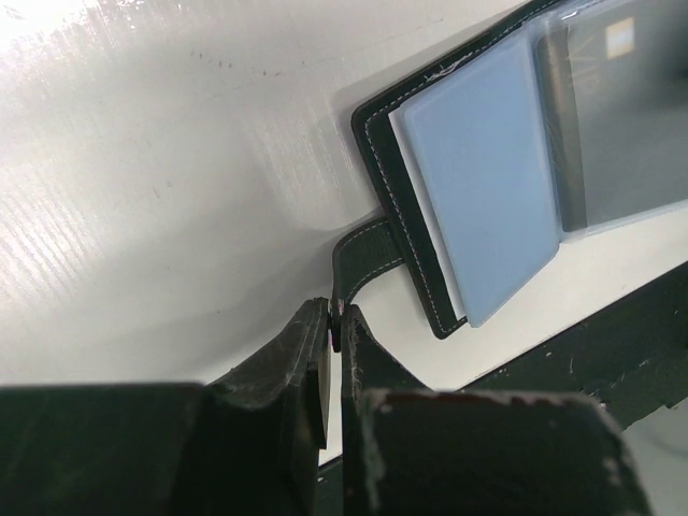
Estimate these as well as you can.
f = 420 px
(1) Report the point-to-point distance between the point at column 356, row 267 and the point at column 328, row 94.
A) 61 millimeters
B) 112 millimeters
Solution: A
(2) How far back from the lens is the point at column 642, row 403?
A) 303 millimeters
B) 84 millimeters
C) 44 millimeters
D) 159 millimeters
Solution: A
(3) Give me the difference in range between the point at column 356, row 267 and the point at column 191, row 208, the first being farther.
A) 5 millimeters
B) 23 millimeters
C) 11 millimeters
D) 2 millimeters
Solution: B
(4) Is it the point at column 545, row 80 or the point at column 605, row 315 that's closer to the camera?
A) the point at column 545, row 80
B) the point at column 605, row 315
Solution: A
